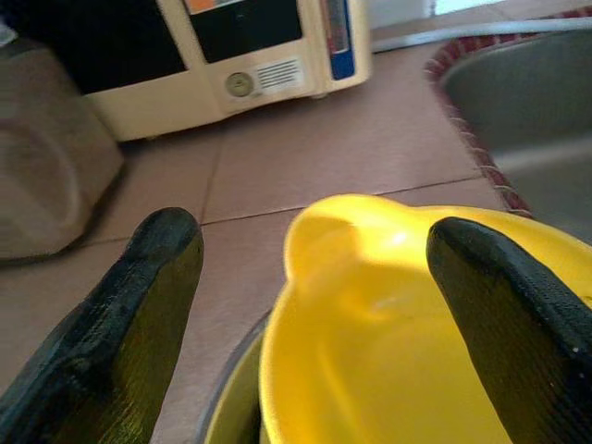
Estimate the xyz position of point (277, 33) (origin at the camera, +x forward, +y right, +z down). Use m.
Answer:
(0.253, -0.015, -0.127)

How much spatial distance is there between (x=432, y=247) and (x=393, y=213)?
0.044 metres

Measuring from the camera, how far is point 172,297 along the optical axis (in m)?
0.077

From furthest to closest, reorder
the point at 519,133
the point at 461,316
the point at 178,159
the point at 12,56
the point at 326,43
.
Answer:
the point at 519,133
the point at 178,159
the point at 326,43
the point at 12,56
the point at 461,316

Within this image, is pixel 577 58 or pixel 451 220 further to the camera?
pixel 577 58

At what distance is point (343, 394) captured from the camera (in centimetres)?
14.0

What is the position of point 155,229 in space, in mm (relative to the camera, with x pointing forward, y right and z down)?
(85, -33, 2)

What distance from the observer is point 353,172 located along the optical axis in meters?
0.255

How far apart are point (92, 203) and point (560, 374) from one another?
27.2 centimetres

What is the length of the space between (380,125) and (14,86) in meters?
0.235

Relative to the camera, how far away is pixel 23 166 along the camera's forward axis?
8.24 inches

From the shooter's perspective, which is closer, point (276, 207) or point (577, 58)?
point (276, 207)

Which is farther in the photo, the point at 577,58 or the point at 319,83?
the point at 577,58

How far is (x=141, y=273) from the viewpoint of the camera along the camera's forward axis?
6.9cm

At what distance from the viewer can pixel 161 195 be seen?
0.930 ft

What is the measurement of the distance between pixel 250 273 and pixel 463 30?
0.307 meters

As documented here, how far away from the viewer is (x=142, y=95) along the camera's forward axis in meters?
0.275

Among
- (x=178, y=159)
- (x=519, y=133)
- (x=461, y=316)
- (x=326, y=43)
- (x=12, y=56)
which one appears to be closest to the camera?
(x=461, y=316)

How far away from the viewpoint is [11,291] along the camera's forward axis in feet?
0.810

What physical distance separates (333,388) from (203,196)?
0.578 ft

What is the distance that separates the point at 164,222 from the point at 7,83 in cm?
18.9

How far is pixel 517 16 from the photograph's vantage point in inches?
14.28

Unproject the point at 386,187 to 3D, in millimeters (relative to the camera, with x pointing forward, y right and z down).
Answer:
(239, 55, -21)
